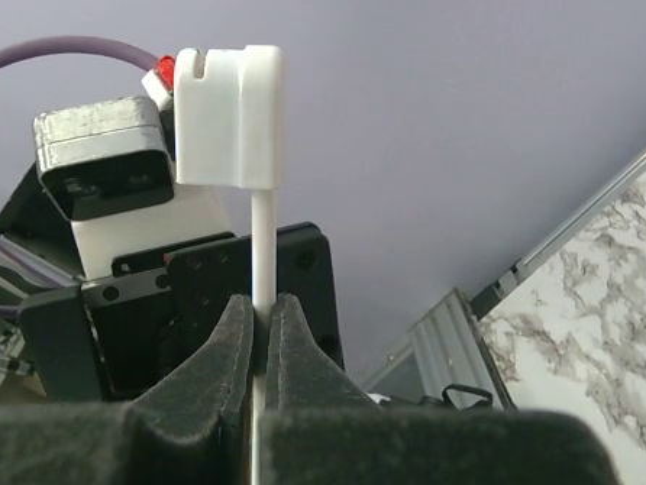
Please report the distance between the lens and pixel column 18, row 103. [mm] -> About 613 mm.
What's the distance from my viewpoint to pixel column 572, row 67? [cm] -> Depth: 63.6 cm.
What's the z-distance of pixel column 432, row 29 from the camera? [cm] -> 60.9 cm.
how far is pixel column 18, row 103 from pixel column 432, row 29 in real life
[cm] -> They're about 46.4 cm apart.
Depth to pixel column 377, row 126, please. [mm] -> I'd say 663 mm.
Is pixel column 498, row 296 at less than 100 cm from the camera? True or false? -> True.
